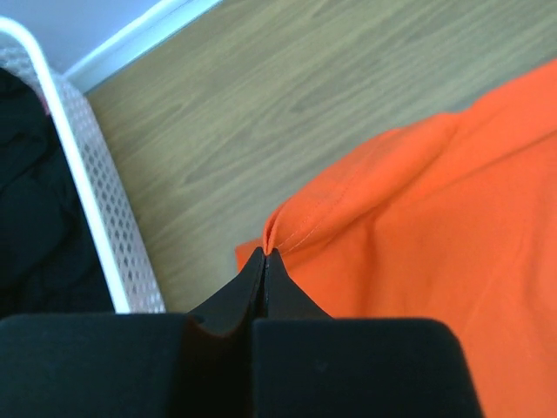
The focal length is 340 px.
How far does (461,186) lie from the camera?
26.9cm

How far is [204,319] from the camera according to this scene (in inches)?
2.90

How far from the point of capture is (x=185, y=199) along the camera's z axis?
0.320m

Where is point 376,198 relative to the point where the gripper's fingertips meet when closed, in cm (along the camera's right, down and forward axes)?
(8.1, -2.9, 11.9)

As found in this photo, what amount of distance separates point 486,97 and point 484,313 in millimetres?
169

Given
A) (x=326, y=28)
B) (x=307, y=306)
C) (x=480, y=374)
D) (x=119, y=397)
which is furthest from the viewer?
(x=326, y=28)

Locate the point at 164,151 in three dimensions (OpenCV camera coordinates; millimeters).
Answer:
(-113, -60, 331)

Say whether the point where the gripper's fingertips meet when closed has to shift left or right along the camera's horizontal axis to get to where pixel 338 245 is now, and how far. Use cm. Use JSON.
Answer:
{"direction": "right", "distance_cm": 5.3}

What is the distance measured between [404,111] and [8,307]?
359 mm

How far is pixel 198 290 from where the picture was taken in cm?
30.7

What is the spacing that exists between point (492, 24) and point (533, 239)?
181mm

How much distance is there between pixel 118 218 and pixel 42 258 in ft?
0.204

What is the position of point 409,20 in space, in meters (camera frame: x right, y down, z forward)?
(0.113, -0.170, 0.297)

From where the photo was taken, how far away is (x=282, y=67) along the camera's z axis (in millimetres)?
316

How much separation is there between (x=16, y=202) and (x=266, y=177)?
7.98 inches

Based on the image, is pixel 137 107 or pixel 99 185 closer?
pixel 99 185

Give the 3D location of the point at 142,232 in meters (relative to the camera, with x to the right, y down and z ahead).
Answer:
(-0.133, 0.017, 0.325)

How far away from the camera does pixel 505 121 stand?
0.265m

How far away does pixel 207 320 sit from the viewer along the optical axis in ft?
0.241

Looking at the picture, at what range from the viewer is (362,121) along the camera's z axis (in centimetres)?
29.5

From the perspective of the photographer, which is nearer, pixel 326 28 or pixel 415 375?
pixel 415 375

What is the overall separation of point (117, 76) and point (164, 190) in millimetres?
138

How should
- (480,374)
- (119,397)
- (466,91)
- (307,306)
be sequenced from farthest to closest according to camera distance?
(466,91) > (480,374) > (307,306) > (119,397)

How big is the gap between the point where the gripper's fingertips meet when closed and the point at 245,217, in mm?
159

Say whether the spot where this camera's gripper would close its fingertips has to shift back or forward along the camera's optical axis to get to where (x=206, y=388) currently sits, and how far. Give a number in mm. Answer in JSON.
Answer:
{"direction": "back", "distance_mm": 105}

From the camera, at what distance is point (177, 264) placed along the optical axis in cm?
31.4

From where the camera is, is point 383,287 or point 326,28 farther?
point 326,28
